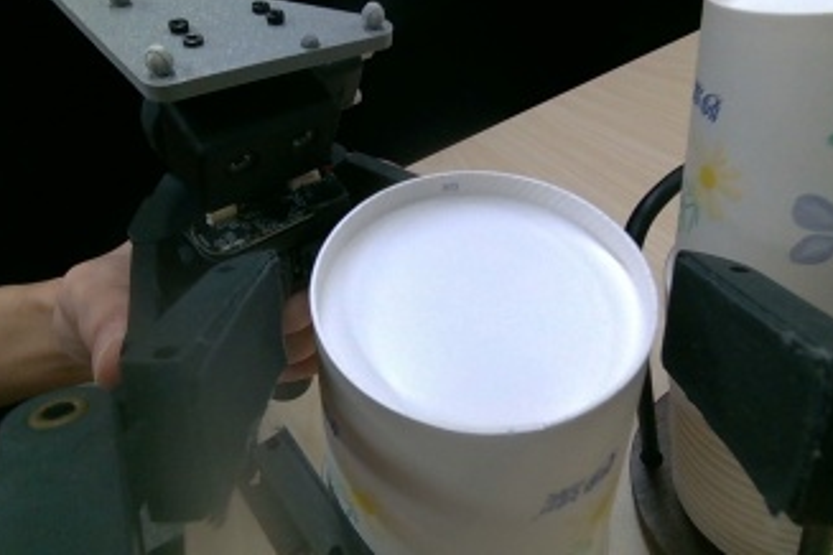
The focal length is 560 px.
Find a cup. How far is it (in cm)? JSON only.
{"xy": [482, 291], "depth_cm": 8.7}
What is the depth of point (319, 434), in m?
0.30
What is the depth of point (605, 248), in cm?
9.3
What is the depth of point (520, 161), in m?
0.47
